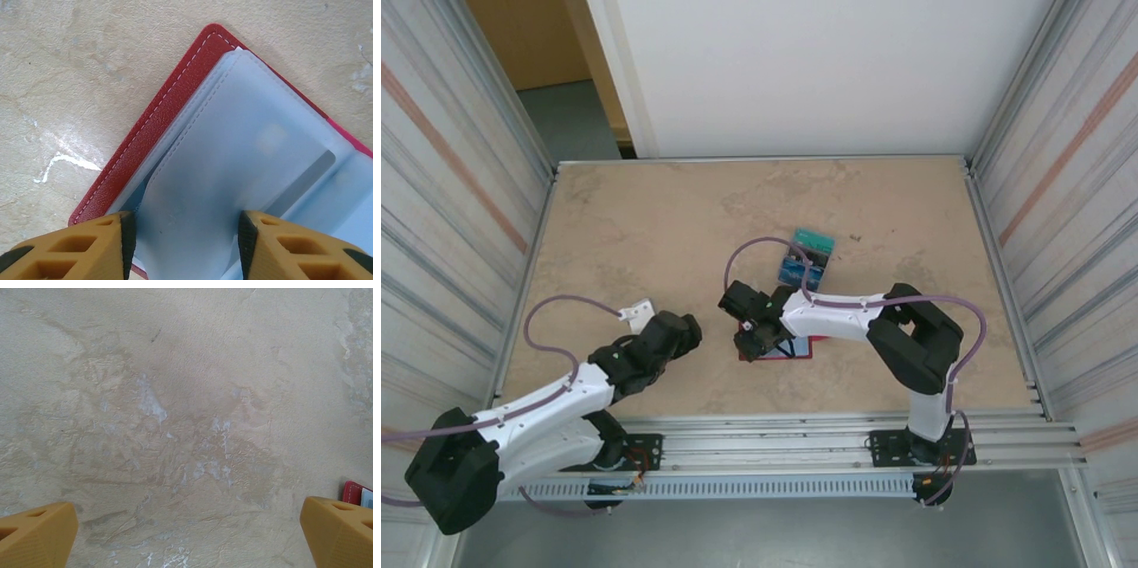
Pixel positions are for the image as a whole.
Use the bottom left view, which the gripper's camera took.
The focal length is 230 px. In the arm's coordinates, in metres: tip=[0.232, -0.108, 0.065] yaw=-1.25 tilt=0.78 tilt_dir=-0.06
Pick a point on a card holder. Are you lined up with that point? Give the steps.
Card holder: pixel (351, 492)
Going straight down, the gripper lands at: (156, 501)
Gap right in the image ≈ 0.160 m
Gap up in the image ≈ 0.006 m
Image right, in the arm's axes = (cos(yaw), sin(yaw)) = (cos(-1.25), sin(-1.25)) = (0.315, -0.949)
Image up, in the arm's axes = (-sin(yaw), cos(yaw)) = (0.949, 0.315)
Move = gap right × image right + gap up × image up = 0.160 × (0.315, -0.949) + 0.006 × (0.949, 0.315) = (0.056, -0.150) m
Target = tip + move = (0.232, -0.108) + (0.056, -0.150) = (0.288, -0.258) m
Distance to move = √(0.056² + (-0.150)²) = 0.160 m
Lined up (within 0.02 m)? 0.160 ≥ 0.02, so no
